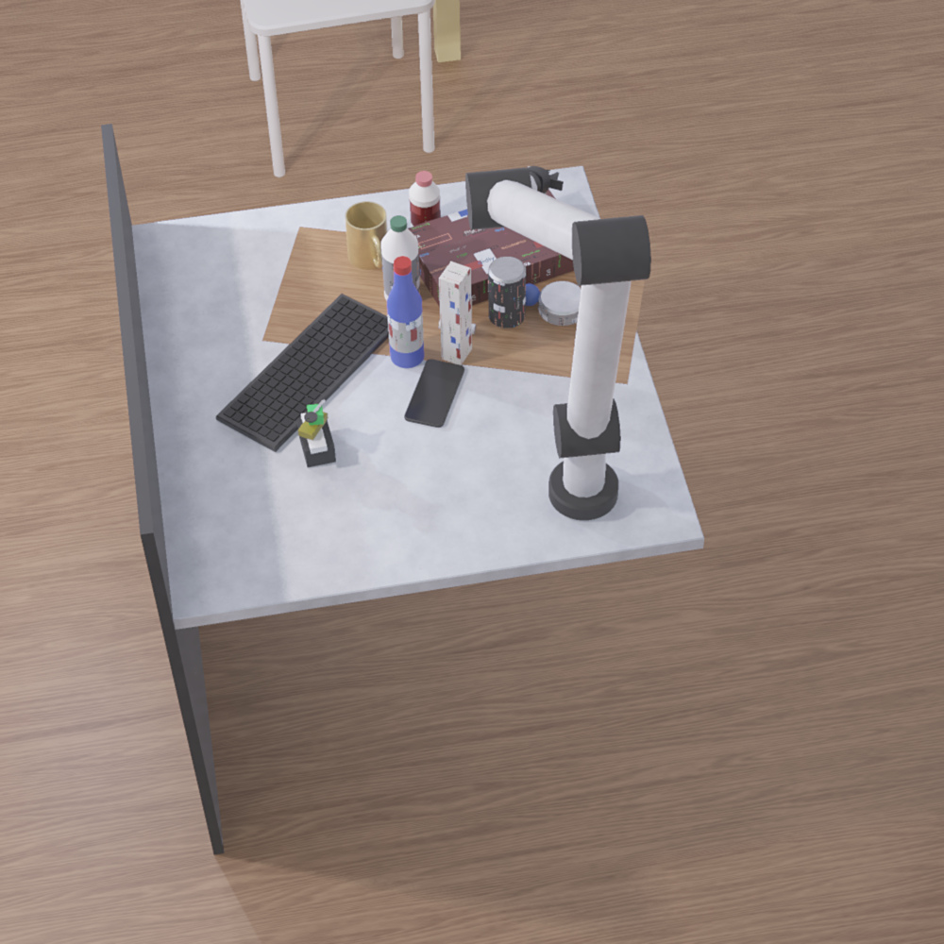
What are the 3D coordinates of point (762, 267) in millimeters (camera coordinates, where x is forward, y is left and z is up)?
(4672, -687, 484)

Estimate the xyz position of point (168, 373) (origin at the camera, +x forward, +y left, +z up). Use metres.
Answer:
(3.469, 0.534, 0.173)

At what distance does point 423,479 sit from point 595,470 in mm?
306

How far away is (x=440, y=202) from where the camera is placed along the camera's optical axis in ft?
11.996

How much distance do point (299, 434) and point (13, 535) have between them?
3.753 ft

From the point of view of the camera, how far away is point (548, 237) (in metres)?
2.818

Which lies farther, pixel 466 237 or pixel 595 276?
pixel 466 237

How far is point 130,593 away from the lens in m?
4.086

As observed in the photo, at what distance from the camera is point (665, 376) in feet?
14.617

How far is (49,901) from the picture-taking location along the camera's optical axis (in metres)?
3.640

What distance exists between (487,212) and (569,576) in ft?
4.101

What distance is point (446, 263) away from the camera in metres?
3.557

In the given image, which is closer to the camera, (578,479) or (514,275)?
(578,479)

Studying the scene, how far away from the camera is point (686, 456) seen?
14.122ft

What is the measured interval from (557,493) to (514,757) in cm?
78.3

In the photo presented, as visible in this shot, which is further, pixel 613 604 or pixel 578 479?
pixel 613 604

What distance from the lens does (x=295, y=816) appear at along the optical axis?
147.59 inches
